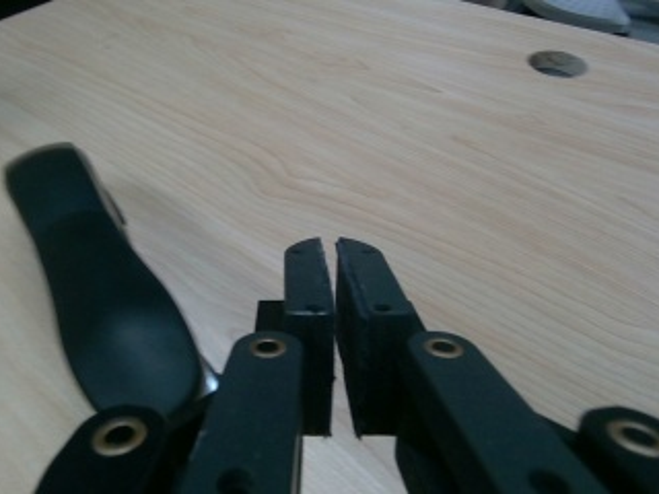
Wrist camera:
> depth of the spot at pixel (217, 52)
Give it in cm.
43.6 cm or so.
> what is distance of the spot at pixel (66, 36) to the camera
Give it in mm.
Its depth is about 463 mm.
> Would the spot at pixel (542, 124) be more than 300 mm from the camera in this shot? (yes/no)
yes
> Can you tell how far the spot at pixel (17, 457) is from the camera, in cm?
18.8 cm from the camera.
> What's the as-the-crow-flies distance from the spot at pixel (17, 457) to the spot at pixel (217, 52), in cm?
Roughly 38.2 cm.
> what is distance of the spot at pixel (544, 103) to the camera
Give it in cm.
Maybe 37.7 cm.
